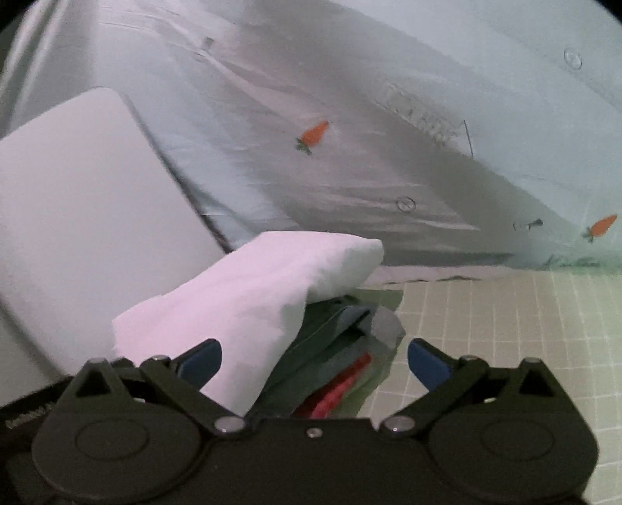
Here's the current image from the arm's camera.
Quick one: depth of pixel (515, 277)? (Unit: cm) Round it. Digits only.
38
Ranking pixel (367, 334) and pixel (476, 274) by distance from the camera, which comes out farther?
pixel (476, 274)
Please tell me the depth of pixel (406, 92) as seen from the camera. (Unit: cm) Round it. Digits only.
29
